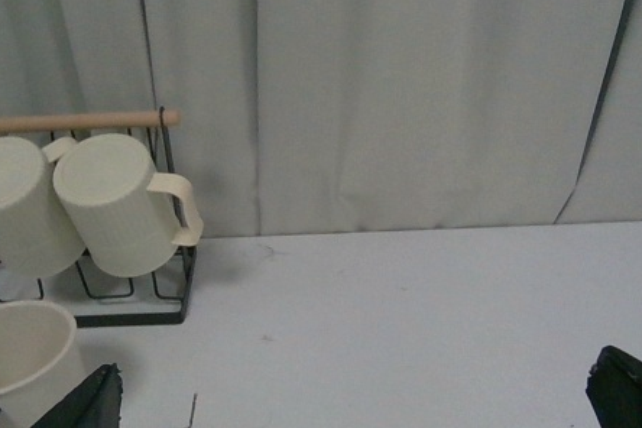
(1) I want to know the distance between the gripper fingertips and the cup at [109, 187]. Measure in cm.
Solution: 36 centimetres
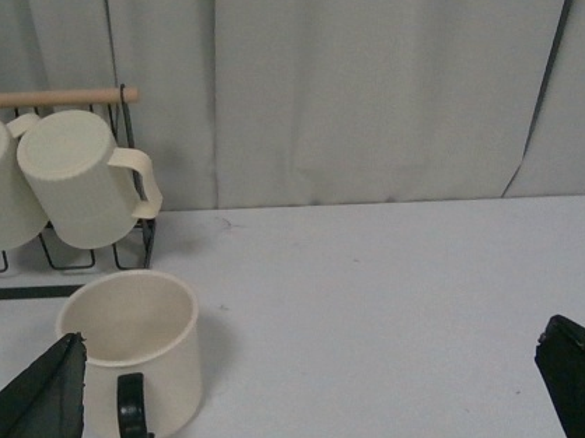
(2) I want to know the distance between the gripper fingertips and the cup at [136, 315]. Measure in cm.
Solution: 34 centimetres
